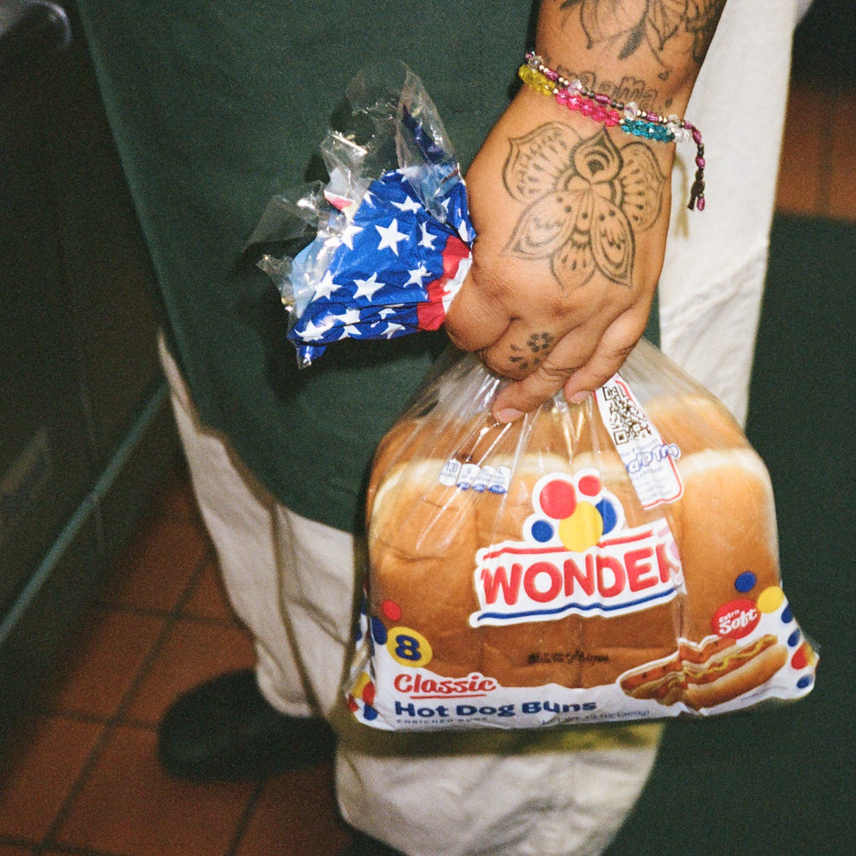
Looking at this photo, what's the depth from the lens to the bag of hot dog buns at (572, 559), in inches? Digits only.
28.3
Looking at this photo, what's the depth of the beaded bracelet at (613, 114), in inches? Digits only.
25.0
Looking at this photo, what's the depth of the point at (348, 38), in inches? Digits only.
27.3
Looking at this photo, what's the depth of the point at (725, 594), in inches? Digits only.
29.4
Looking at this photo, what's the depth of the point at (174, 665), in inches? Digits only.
50.5
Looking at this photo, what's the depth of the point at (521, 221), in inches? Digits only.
25.0
